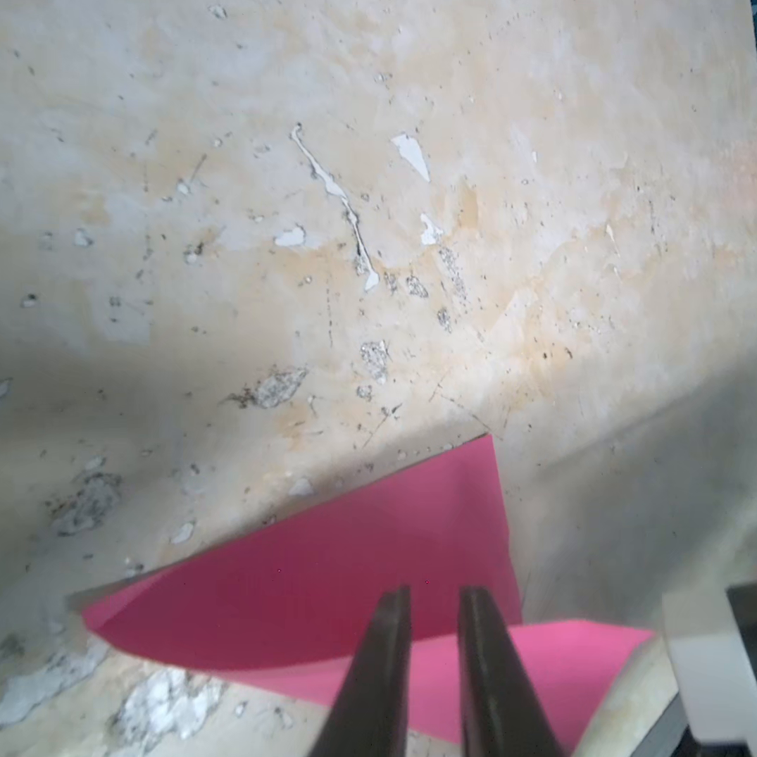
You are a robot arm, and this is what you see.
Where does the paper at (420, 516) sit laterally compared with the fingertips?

8 mm to the left

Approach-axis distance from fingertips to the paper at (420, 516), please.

Approx. 70 mm

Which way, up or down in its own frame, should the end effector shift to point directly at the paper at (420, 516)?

Down

